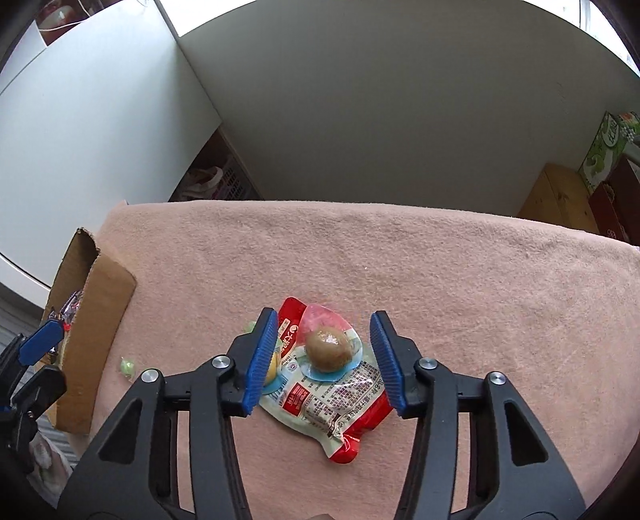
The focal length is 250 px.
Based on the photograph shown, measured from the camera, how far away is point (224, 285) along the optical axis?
0.192m

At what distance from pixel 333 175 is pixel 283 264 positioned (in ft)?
2.037

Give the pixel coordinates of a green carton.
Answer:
[604, 152]

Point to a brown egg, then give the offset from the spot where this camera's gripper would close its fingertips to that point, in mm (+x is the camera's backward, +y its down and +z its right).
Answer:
(329, 348), offset (2, 16, 3)

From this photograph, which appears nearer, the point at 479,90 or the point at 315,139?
the point at 479,90

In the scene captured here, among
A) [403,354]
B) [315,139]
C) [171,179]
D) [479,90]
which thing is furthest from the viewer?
[315,139]

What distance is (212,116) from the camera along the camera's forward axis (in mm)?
591

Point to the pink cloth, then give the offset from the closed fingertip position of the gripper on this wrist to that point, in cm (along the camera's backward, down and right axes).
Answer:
(460, 280), offset (-1.8, -1.7, 9.4)

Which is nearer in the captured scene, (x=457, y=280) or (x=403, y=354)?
(x=403, y=354)

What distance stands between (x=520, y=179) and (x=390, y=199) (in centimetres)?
44.2

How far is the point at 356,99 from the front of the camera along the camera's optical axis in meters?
0.495

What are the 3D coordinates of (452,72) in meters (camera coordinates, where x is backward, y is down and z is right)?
(-0.360, -0.378, 0.277)

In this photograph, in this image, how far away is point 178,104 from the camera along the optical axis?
1.528 feet

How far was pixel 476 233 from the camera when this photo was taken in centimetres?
15.9

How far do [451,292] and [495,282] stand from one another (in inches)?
1.40

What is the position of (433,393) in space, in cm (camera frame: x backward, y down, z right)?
(-6.0, 4.3, 3.4)

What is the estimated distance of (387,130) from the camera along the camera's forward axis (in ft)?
1.816

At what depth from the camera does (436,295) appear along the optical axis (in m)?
0.148

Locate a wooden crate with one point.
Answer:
(556, 196)

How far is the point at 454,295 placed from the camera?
0.473 feet

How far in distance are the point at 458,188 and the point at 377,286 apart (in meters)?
0.654
